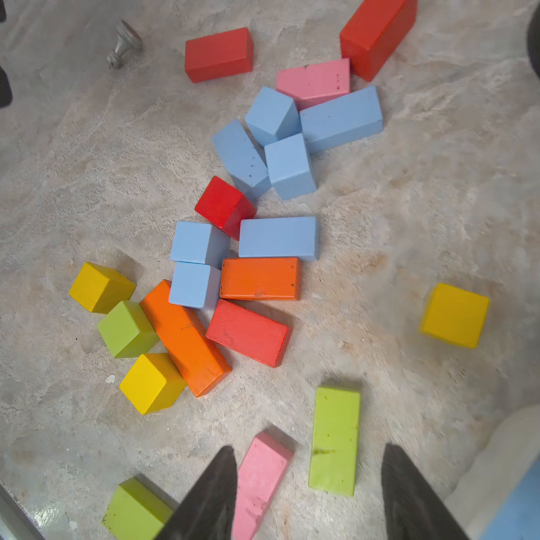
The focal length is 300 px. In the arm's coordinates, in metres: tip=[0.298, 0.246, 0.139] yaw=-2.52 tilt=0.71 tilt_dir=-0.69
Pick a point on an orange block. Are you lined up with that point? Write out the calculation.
Orange block: pixel (194, 353)
Going straight down, the gripper lands at: (347, 407)
Offset right in the picture: about -0.117 m
Offset up in the picture: about 0.032 m
Picture right, in the arm's axes = (cos(yaw), sin(yaw)) = (cos(-2.52), sin(-2.52)) = (-0.813, -0.582)
Picture up, in the arm's axes = (-sin(yaw), cos(yaw)) = (0.582, -0.813)
Move = offset right * picture right + offset up * picture up = -0.117 * (-0.813, -0.582) + 0.032 * (0.582, -0.813) = (0.114, 0.042) m
Goal = tip + move = (0.298, 0.246) + (0.114, 0.042) = (0.412, 0.288) m
Length of the move = sqrt(0.114^2 + 0.042^2) = 0.121 m
Lined up (within 0.02 m)? 0.121 >= 0.02, so no
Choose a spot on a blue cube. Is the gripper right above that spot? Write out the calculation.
Blue cube: pixel (272, 117)
Going straight down, the gripper lands at: (347, 407)
Offset right in the picture: about -0.051 m
Offset up in the picture: about 0.199 m
Picture right, in the arm's axes = (cos(yaw), sin(yaw)) = (cos(-2.52), sin(-2.52)) = (-0.813, -0.582)
Picture up, in the arm's axes = (-sin(yaw), cos(yaw)) = (0.582, -0.813)
Move = offset right * picture right + offset up * picture up = -0.051 * (-0.813, -0.582) + 0.199 * (0.582, -0.813) = (0.157, -0.132) m
Goal = tip + move = (0.298, 0.246) + (0.157, -0.132) = (0.455, 0.114) m
Length of the move = sqrt(0.157^2 + (-0.132)^2) = 0.205 m
Lined up (within 0.02 m)? 0.205 >= 0.02, so no
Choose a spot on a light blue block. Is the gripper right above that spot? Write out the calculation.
Light blue block: pixel (341, 120)
Going straight down, the gripper lands at: (347, 407)
Offset right in the picture: about 0.001 m
Offset up in the picture: about 0.199 m
Picture right, in the arm's axes = (cos(yaw), sin(yaw)) = (cos(-2.52), sin(-2.52)) = (-0.813, -0.582)
Picture up, in the arm's axes = (-sin(yaw), cos(yaw)) = (0.582, -0.813)
Move = offset right * picture right + offset up * picture up = 0.001 * (-0.813, -0.582) + 0.199 * (0.582, -0.813) = (0.115, -0.162) m
Goal = tip + move = (0.298, 0.246) + (0.115, -0.162) = (0.413, 0.084) m
Length of the move = sqrt(0.115^2 + (-0.162)^2) = 0.199 m
Lined up (within 0.02 m)? 0.199 >= 0.02, so no
